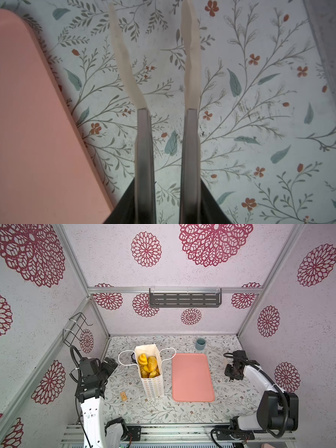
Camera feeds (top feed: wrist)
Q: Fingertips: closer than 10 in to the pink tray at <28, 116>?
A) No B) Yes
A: B) Yes
